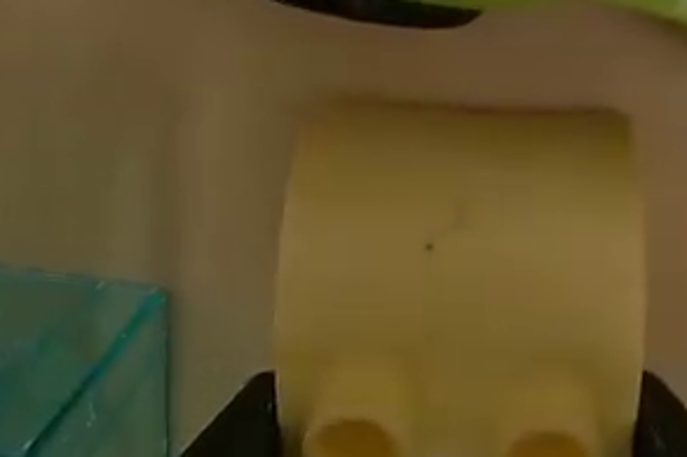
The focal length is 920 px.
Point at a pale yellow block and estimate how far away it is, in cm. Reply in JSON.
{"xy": [460, 282], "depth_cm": 8.0}
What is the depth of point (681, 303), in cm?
9.9
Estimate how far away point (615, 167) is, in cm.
8.6
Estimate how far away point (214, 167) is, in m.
0.099
